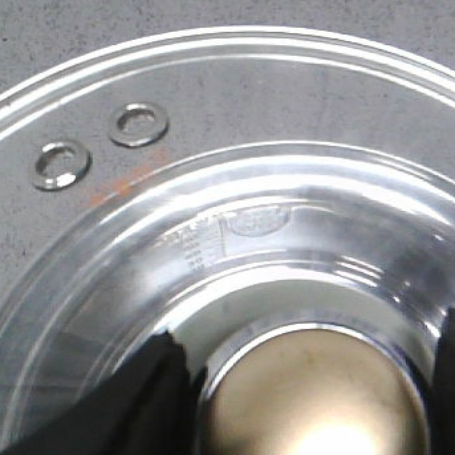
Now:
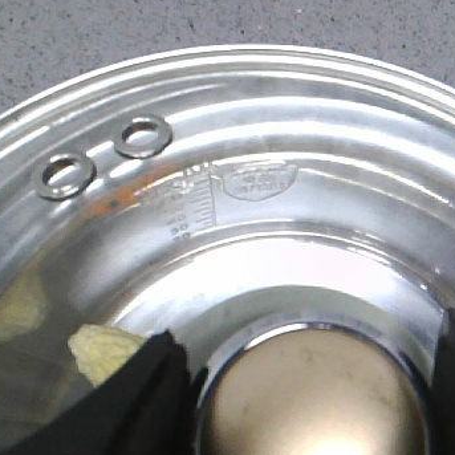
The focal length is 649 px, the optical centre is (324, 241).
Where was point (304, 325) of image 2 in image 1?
moved
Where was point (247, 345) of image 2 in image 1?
moved
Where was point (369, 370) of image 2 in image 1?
moved
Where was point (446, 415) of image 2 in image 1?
on the gripper
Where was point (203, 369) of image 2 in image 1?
on the gripper
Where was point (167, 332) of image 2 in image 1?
on the gripper
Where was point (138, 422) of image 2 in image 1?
on the gripper
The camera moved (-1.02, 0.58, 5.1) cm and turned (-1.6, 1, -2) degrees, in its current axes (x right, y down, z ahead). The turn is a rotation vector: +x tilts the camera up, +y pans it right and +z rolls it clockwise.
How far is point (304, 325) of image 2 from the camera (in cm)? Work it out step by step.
Match in image 1: it moved, so can't triangulate
Estimated depth ~ 11.3 cm
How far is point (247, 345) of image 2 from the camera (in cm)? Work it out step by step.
Match in image 1: it moved, so can't triangulate
Estimated depth ~ 11.1 cm
